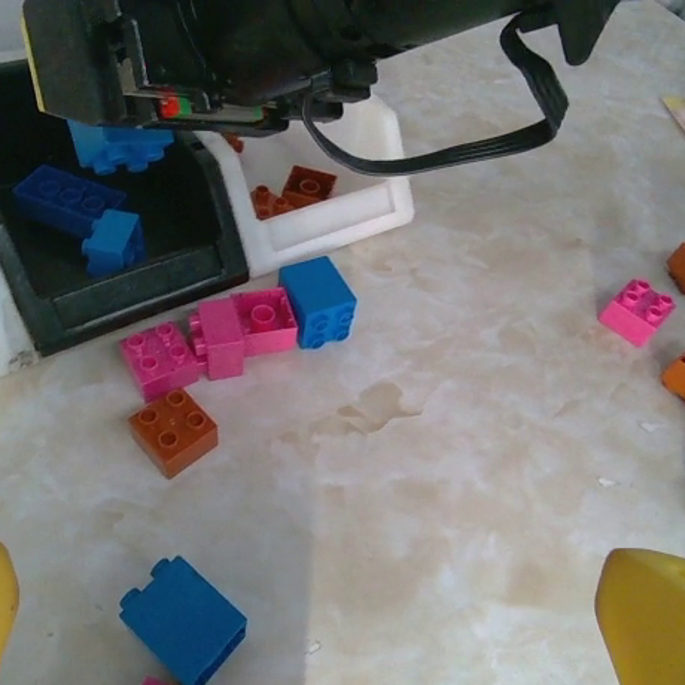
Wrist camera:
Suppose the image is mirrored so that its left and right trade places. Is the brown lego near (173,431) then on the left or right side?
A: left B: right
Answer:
B
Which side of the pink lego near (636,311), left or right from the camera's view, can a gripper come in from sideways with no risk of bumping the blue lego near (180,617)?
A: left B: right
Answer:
B
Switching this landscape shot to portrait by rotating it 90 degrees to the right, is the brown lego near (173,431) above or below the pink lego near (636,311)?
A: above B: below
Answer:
A
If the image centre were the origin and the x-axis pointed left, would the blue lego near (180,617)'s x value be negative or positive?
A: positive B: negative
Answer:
A
